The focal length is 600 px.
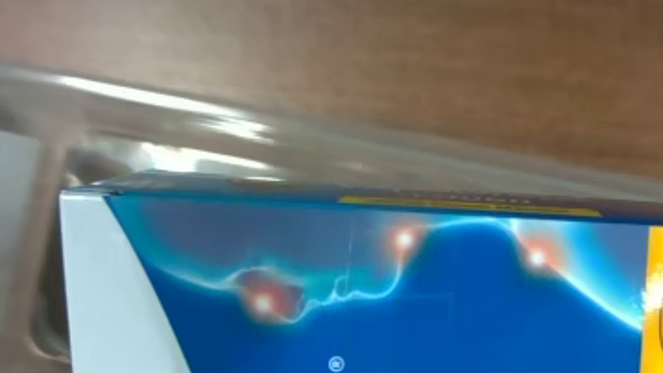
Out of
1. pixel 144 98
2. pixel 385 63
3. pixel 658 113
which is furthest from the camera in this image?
pixel 144 98

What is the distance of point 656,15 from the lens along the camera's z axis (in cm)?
22.6

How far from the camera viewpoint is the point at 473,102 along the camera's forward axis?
0.246 meters

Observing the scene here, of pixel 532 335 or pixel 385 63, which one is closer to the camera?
pixel 532 335

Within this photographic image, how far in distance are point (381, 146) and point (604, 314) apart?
0.647ft

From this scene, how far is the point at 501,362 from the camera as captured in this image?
64 millimetres

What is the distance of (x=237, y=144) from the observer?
278 millimetres

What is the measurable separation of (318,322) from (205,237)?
1.6cm

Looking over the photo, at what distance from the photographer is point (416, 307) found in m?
0.065

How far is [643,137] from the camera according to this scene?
223 millimetres

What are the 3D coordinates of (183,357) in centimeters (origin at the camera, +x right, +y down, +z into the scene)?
(-1.6, 1.9, 6.9)

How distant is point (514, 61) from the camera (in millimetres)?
242

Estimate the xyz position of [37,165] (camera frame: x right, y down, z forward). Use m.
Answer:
(-0.140, -0.010, 0.311)

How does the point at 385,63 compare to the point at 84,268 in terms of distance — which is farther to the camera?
the point at 385,63

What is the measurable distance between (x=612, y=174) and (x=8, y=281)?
11.17 inches

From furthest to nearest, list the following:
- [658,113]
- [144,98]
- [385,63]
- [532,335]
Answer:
[144,98], [385,63], [658,113], [532,335]

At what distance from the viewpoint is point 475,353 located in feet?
0.212

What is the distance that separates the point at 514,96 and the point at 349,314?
196 millimetres

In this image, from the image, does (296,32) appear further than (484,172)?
Yes

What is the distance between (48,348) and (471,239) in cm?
28.6

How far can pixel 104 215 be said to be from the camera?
0.229 ft

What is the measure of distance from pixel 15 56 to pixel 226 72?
0.378 ft

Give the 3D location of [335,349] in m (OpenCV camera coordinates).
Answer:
(0.001, 0.018, 0.067)
